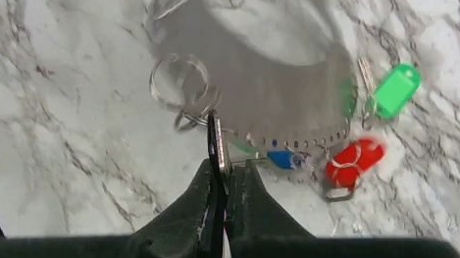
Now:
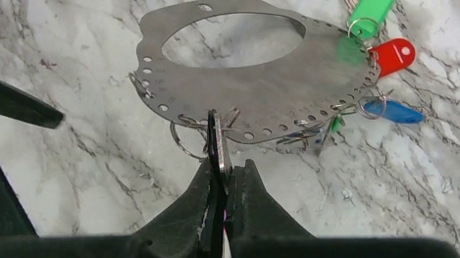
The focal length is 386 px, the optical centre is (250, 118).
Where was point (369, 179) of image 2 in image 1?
[378, 213]
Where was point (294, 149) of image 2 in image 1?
[306, 179]
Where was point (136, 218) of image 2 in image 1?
hidden
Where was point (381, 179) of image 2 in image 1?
[390, 213]
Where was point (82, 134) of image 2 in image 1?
[78, 151]
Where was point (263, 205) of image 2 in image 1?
on the gripper
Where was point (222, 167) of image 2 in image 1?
on the gripper
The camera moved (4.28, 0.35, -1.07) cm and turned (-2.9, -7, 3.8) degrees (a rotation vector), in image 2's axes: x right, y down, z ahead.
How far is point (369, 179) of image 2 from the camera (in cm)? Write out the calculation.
In image 1: (378, 213)
Lens distortion: small
With the camera's turn undone = (378, 213) rotated by (2.9, 7, -3.8) degrees = (437, 186)
Shift in x = 437 − 369 = 68 px
Pixels from centre = 437 − 250 = 187 px
Depth = (focal length × move right − pixels from centre × move ahead) / shift = (386 × 4.28 − 187 × (-1.07)) / 68 = (1652.08 − (-200.09)) / 68 = 1852.17 / 68 = 27.2 cm
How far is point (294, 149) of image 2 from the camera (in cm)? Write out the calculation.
In image 1: (306, 179)
Lens distortion: small
With the camera's turn undone = (306, 179) rotated by (2.9, 7, -3.8) degrees = (358, 155)
Shift in x = 358 − 294 = 64 px
Pixels from centre = 358 − 250 = 108 px
Depth = (focal length × move right − pixels from centre × move ahead) / shift = (386 × 4.28 − 108 × (-1.07)) / 64 = (1652.08 − (-115.56)) / 64 = 1767.64 / 64 = 27.6 cm
